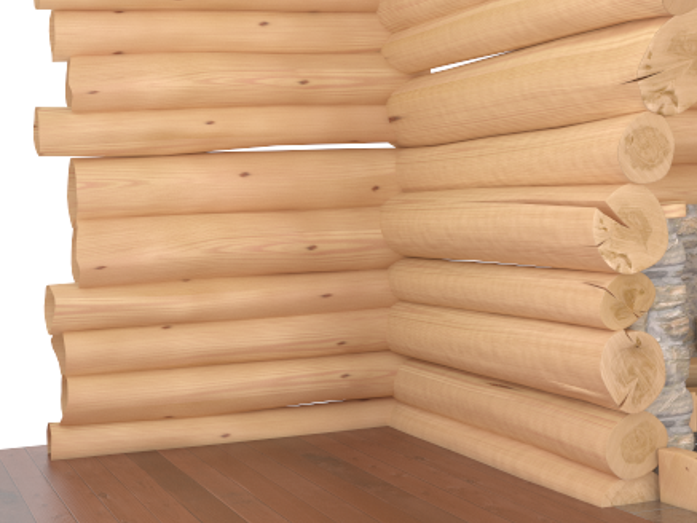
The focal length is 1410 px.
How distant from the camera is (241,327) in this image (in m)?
9.75

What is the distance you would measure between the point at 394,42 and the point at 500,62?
1.62 metres

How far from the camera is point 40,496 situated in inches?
324

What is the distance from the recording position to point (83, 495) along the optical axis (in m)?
8.20

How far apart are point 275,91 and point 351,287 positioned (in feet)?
4.83

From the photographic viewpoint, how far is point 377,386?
10038 millimetres

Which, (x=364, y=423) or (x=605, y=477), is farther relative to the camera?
(x=364, y=423)

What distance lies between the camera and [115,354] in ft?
31.0

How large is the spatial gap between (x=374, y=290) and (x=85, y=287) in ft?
6.58

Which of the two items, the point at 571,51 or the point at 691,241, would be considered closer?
the point at 571,51

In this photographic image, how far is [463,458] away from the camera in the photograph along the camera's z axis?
343 inches

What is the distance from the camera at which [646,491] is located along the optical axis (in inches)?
287

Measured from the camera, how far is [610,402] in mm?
7199

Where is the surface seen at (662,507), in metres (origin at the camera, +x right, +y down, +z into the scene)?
(1.57, 1.23, 7.12)

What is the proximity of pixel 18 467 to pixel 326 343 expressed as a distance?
7.27 feet

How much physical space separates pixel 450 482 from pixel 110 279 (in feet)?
9.14

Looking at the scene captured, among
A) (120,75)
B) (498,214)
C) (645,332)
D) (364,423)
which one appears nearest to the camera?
(645,332)

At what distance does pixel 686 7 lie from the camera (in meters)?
6.57

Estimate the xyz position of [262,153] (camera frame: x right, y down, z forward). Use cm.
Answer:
(-60, -75, 988)

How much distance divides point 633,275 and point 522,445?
4.90 ft

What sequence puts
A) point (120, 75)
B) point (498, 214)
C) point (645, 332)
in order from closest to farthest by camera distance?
point (645, 332)
point (498, 214)
point (120, 75)

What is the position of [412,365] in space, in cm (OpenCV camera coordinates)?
(45, 73, 993)

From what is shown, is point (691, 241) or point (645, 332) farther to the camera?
point (691, 241)
